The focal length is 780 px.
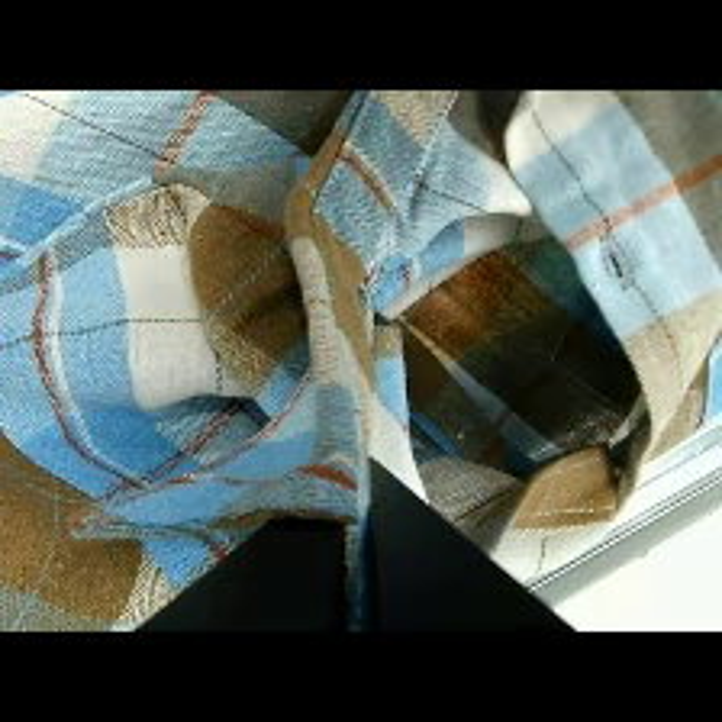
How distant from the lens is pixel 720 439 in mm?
314

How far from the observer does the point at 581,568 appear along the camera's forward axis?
315mm
